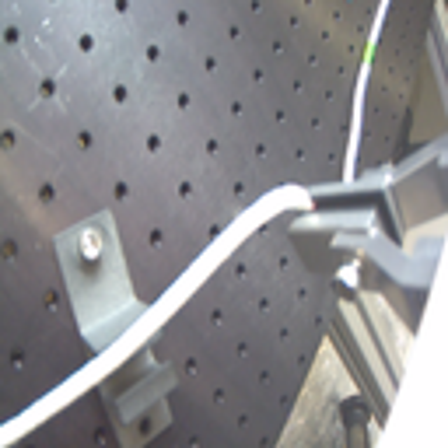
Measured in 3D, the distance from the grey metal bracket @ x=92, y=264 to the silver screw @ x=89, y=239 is 0.3 inches.
